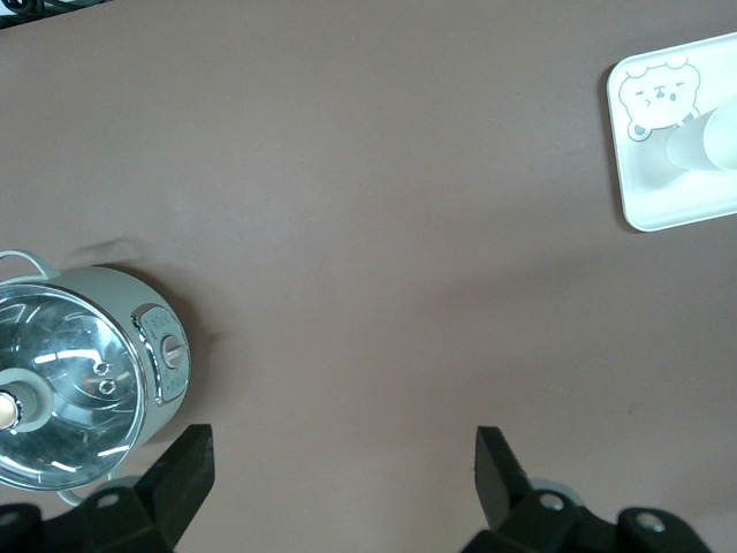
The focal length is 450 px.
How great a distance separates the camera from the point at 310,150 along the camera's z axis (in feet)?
1.903

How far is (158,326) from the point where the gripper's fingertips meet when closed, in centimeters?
43.8

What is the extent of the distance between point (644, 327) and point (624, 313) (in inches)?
1.36

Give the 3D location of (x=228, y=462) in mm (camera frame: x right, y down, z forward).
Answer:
(-207, 262, 642)

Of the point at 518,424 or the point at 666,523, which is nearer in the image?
the point at 666,523

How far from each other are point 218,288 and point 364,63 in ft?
1.153

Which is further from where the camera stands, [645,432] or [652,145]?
[645,432]

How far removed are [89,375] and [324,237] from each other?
323 millimetres

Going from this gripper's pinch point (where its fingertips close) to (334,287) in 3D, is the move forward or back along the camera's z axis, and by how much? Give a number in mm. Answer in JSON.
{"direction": "forward", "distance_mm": 441}

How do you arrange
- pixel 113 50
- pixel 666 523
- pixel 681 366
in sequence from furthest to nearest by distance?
pixel 681 366, pixel 113 50, pixel 666 523

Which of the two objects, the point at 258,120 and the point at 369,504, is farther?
the point at 369,504

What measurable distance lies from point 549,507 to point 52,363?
0.577m

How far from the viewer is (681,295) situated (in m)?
0.602

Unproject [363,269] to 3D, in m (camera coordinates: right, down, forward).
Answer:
(-0.012, -0.017, 0.601)

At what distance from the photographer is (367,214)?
1.940 ft

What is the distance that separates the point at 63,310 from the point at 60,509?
352 millimetres

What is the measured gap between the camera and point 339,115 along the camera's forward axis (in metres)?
0.574

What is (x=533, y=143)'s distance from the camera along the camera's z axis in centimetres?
57.6

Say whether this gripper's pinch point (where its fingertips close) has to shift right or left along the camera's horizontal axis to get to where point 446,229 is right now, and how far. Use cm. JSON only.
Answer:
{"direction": "right", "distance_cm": 10.9}

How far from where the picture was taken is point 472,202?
1.927ft

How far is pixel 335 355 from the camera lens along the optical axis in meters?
0.618

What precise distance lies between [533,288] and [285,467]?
432mm

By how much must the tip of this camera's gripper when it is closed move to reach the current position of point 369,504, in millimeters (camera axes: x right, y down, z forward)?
(6, 262, 484)

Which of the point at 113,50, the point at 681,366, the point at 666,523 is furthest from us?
the point at 681,366

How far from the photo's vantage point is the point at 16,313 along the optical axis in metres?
0.502

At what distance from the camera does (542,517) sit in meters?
0.098

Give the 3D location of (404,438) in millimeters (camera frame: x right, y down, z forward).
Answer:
(46, 223, 633)
